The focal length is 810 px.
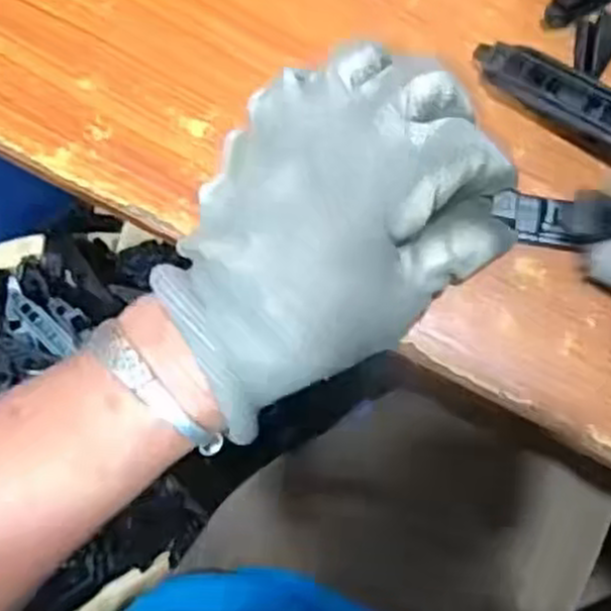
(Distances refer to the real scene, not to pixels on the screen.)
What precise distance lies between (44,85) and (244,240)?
127 mm

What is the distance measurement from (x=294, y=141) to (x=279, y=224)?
0.03 metres

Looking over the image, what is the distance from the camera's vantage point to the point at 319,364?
278 millimetres

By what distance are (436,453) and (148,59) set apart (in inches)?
8.43

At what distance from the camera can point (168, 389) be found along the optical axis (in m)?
0.28

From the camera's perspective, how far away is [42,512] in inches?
10.78

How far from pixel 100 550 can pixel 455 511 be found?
462 mm

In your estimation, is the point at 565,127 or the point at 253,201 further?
the point at 565,127

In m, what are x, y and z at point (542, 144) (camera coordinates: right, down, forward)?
(0.098, -0.066, 0.322)

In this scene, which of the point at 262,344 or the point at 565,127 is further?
the point at 565,127

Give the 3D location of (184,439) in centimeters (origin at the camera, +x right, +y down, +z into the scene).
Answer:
(-4.0, 4.6, 28.4)

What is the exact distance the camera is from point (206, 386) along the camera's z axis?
0.28 meters

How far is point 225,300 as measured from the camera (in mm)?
273

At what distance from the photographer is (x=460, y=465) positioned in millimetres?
387

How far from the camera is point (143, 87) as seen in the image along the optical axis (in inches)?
13.48

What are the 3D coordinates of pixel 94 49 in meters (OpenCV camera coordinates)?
(-0.082, -0.102, 0.348)

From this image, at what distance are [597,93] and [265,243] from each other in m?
0.15

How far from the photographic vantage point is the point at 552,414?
0.30 metres

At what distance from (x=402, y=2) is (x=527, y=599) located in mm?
292

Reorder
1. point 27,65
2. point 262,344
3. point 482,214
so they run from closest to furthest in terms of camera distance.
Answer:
point 262,344, point 482,214, point 27,65

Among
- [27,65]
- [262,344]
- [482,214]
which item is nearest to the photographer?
[262,344]

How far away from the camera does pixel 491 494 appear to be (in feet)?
1.29
